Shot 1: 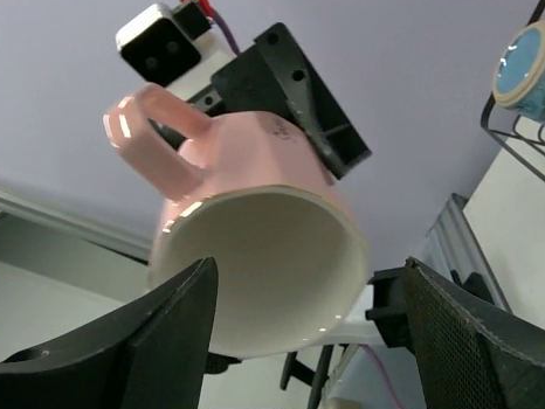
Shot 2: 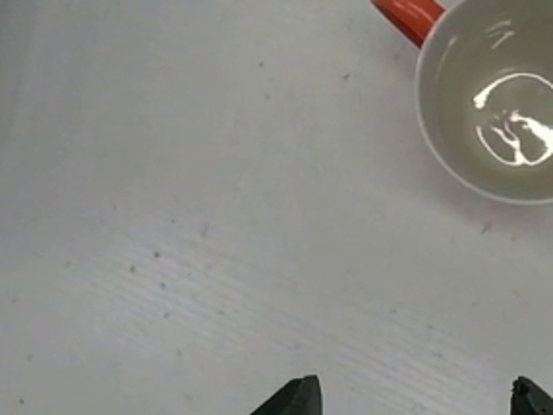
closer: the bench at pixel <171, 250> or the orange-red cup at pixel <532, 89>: The orange-red cup
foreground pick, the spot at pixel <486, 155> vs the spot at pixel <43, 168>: The spot at pixel <486, 155>
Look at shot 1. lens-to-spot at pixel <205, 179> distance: 7 inches
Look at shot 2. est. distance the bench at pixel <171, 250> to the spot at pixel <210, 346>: 2 inches
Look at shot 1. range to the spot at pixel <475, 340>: 3 inches
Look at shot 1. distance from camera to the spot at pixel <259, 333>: 8 inches
